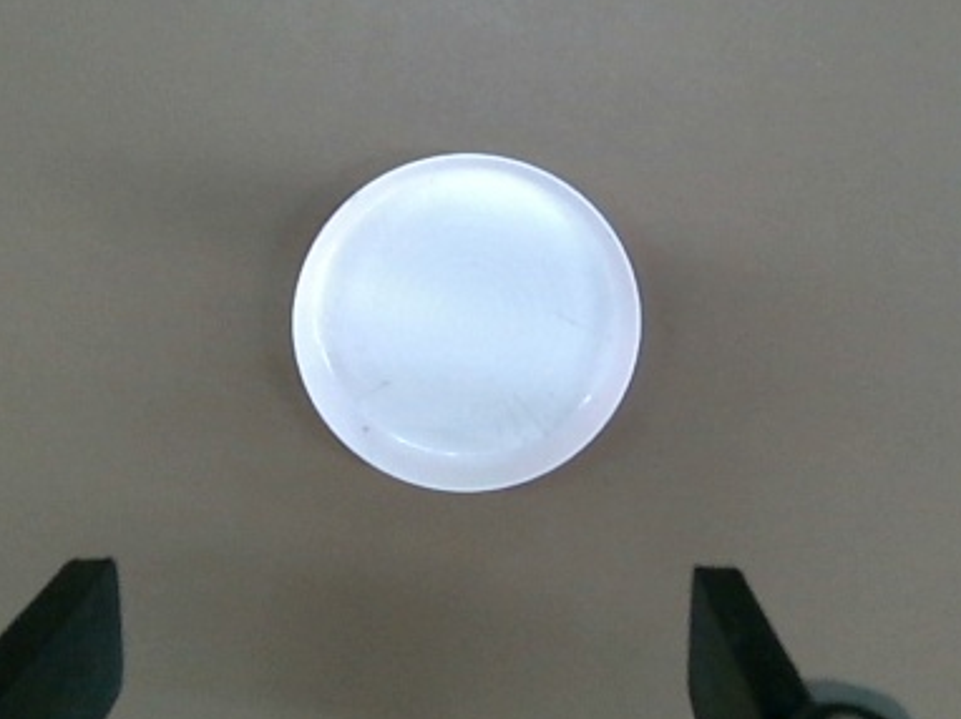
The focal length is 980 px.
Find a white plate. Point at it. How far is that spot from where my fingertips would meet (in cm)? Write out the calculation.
Where the fingertips would meet: pixel (415, 589), depth ≈ 16.4 cm
White plate: pixel (464, 295), depth ≈ 53.0 cm
Ahead = object depth − fingertip depth = 53.0 − 16.4 = 36.6 cm
Right of the fingertips ≈ 0.3 cm
Down from the fingertips ≈ -2.7 cm
Straight-line distance = √(ahead² + right² + down²) = √(36.6² + 0.3² + (-2.7)²) = 36.7 cm
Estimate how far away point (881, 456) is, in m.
0.556
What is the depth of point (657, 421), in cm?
54.9
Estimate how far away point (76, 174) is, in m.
0.520
